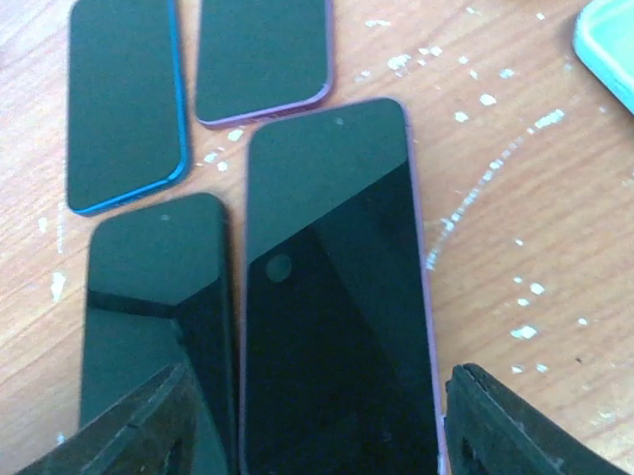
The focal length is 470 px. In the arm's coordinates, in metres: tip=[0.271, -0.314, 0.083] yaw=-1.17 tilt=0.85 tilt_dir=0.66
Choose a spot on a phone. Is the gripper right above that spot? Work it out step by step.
Phone: pixel (336, 305)
Going straight down, the gripper lands at: (378, 399)
Error right in the image ≈ -0.013 m
Error up in the image ≈ 0.033 m
Image right, in the arm's axes = (cos(yaw), sin(yaw)) = (cos(-1.17), sin(-1.17)) = (0.390, -0.921)
Image up, in the arm's axes = (-sin(yaw), cos(yaw)) = (0.921, 0.390)
Move = error right × image right + error up × image up = -0.013 × (0.390, -0.921) + 0.033 × (0.921, 0.390) = (0.025, 0.025) m
Goal = tip + move = (0.271, -0.314) + (0.025, 0.025) = (0.296, -0.289) m
Distance to move = √(0.025² + 0.025²) = 0.035 m
Lined up (within 0.02 m)? 0.035 ≥ 0.02, so no
